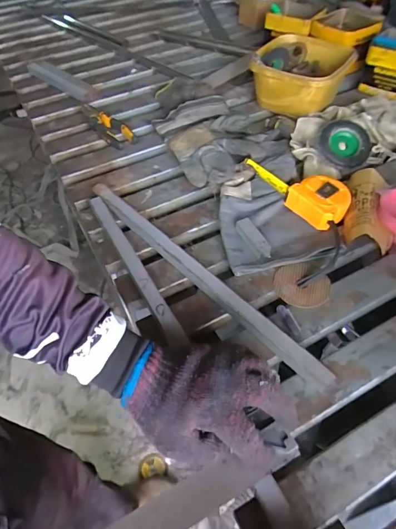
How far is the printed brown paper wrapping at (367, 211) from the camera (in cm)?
55.7
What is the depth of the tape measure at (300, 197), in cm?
58.9
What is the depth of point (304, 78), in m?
0.722
